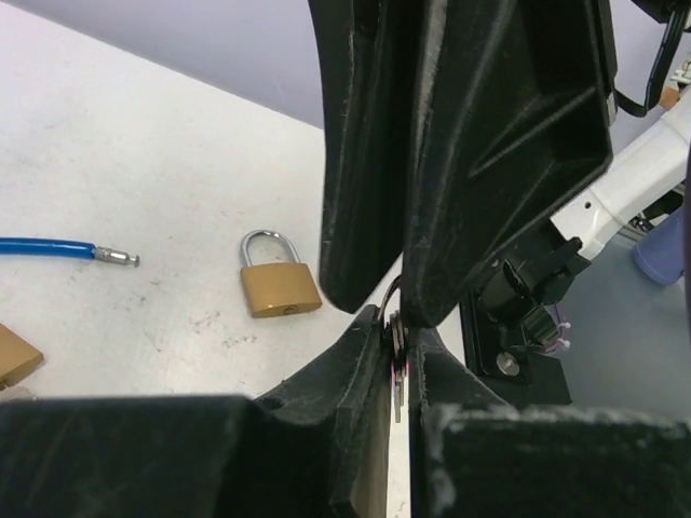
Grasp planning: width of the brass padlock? ~6.3 cm.
